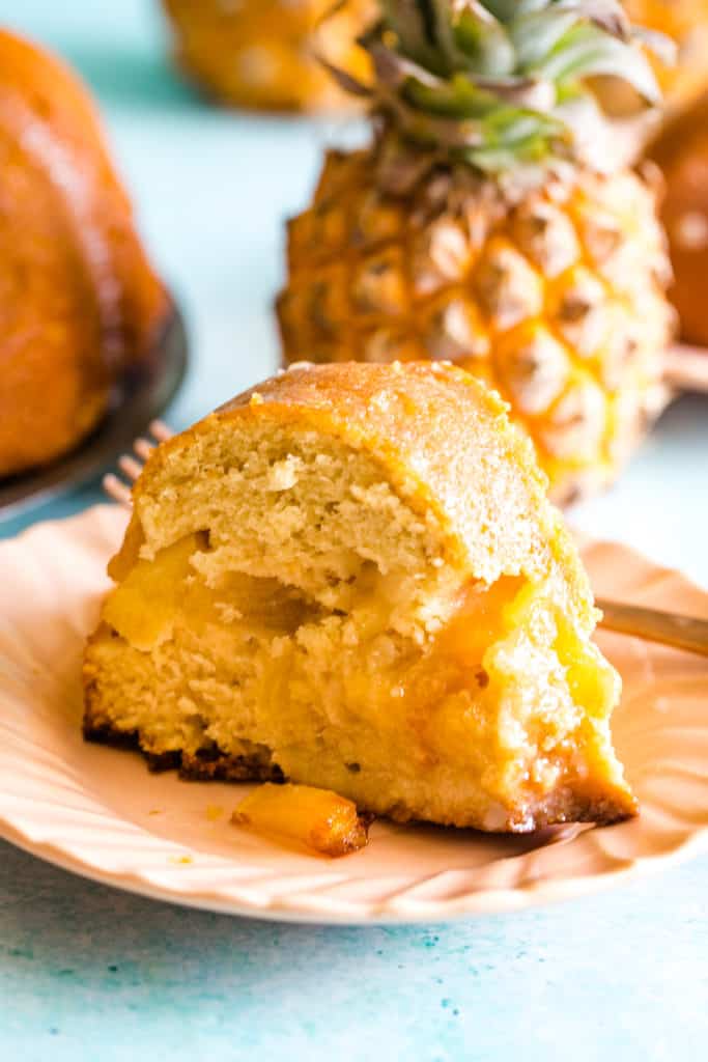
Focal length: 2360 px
The width of the caramelized pineapple piece is 1.0 cm.
In the real world, the longest dimension of the caramelized pineapple piece is about 2.2 cm.
